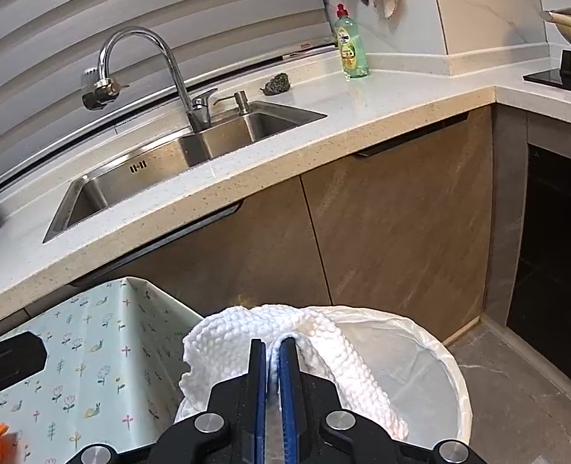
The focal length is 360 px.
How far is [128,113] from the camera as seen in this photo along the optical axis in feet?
3.211

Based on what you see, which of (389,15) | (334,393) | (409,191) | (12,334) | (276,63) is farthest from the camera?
(276,63)

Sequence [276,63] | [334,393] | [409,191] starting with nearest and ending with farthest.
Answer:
1. [334,393]
2. [409,191]
3. [276,63]

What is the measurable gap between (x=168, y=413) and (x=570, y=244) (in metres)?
0.853

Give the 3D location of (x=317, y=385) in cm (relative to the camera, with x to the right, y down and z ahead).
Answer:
(0.9, 4.2, 9.5)

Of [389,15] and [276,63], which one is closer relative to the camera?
[389,15]

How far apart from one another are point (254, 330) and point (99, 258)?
43.6 centimetres

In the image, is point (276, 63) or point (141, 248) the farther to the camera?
point (276, 63)

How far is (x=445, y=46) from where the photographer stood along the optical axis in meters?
0.750

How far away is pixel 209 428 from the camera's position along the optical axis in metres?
0.073

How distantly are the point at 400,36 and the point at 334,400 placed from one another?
3.361 feet

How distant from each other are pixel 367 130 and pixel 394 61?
501 millimetres

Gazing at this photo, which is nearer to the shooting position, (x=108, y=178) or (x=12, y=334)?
(x=12, y=334)

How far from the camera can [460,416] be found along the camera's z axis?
0.222m

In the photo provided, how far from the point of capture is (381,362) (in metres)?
0.362

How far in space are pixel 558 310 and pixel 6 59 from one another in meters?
1.668

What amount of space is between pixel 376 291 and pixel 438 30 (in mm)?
653

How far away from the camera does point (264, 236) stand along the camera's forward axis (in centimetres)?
60.5

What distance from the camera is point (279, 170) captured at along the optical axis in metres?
0.553

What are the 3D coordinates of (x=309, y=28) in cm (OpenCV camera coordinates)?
(8.6, -68.7, 109.2)

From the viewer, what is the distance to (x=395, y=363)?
1.137ft

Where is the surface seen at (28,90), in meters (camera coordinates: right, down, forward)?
(-0.736, -0.430, 0.808)

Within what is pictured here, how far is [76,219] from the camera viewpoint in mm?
694
